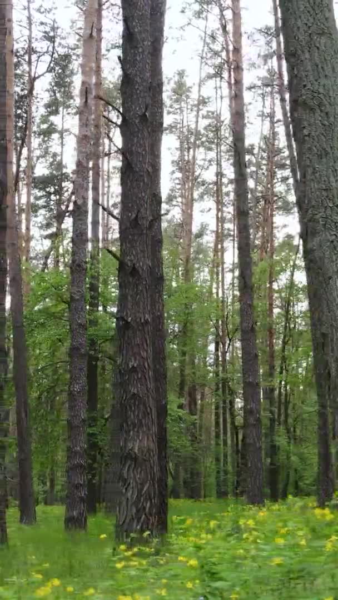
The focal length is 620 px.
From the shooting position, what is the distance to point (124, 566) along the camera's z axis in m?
4.73

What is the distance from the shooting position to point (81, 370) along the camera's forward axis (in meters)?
10.7

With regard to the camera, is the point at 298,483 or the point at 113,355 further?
the point at 298,483

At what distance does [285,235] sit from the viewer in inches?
1075

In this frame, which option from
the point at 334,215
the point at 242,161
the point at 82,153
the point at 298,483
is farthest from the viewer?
the point at 298,483

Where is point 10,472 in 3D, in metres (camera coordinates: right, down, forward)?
(-5.31, 5.79, 20.75)

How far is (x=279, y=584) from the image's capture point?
10.9 ft

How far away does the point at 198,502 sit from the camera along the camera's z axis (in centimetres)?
1958

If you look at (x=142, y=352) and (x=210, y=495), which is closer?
(x=142, y=352)

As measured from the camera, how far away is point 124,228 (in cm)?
675

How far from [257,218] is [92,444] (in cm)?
1503

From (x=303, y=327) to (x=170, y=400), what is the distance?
438 inches

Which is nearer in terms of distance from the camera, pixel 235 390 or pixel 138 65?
pixel 138 65

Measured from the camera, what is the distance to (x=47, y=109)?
21.6 m

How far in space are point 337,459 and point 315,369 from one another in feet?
4.48

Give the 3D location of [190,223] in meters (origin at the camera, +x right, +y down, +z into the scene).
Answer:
(0.89, -3.14, 25.19)

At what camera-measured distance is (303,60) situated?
167 inches

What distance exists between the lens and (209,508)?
48.5 ft

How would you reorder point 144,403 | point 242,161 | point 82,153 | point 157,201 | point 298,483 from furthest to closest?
point 298,483, point 242,161, point 82,153, point 157,201, point 144,403

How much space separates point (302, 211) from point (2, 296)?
343 centimetres

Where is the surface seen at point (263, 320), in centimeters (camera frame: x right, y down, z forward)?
(349, 77, 2292)

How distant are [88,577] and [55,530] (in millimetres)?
5959

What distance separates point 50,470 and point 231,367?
749 centimetres
